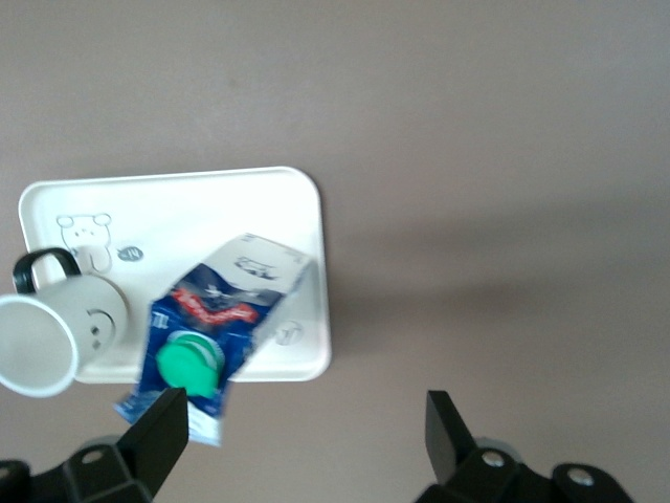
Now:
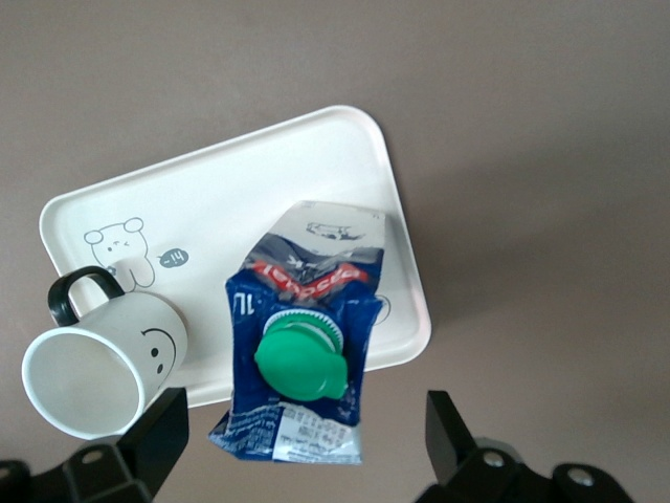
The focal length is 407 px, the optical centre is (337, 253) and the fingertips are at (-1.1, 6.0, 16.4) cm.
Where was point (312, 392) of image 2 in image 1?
[191, 390]
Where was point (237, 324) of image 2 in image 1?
[153, 334]
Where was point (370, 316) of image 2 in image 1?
[243, 347]
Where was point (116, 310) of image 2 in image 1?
[70, 289]
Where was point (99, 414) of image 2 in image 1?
[34, 373]
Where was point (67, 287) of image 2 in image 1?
[32, 262]
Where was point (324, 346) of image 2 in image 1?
[203, 361]
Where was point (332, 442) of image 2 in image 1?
[201, 427]
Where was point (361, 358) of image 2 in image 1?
[234, 375]
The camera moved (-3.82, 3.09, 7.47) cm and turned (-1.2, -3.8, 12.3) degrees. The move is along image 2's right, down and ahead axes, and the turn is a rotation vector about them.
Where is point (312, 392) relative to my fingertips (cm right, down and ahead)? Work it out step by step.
Match in image 1: (191, 390)
Lens distortion: small
With the camera's turn undone = (191, 390) rotated by (1.2, 3.8, -12.3) degrees = (252, 402)
Disparity in x = 252 - 312 = -60 px
Pixels from centre = 252 - 337 = -85 px
Depth = (focal length × move right - pixels from centre × move ahead) / disparity = (407 × (-3.82) - (-85) × 7.47) / (-60) = (-1554.74 - (-634.95)) / (-60) = -919.79 / (-60) = 15.3 cm
Right of the camera = (x - centre x) × depth / focal length = (312 - 337) × 15.3 / 407 = -0.9 cm
Down from the camera = (y - centre y) × depth / focal length = (392 - 253) × 15.3 / 407 = 5.2 cm
From the fingertips = (right, down, depth) - fingertips = (-0.9, 5.2, 15.3) - (-1.1, 6.0, 16.4) = (0.2, -0.8, -1.1) cm
Between the fingers? yes
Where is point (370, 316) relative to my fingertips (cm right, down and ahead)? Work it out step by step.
Match in image 1: (243, 347)
Lens distortion: small
With the camera's turn undone = (243, 347) rotated by (1.2, 3.8, -12.3) degrees = (292, 352)
Disparity in x = 292 - 370 = -78 px
Pixels from centre = 292 - 337 = -45 px
Depth = (focal length × move right - pixels from centre × move ahead) / disparity = (407 × (-3.82) - (-45) × 7.47) / (-78) = (-1554.74 - (-336.15)) / (-78) = -1218.59 / (-78) = 15.6 cm
Right of the camera = (x - centre x) × depth / focal length = (370 - 337) × 15.6 / 407 = 1.3 cm
Down from the camera = (y - centre y) × depth / focal length = (316 - 253) × 15.6 / 407 = 2.4 cm
From the fingertips = (right, down, depth) - fingertips = (1.3, 2.4, 15.6) - (-1.1, 6.0, 16.4) = (2.4, -3.6, -0.8) cm
Between the fingers? no
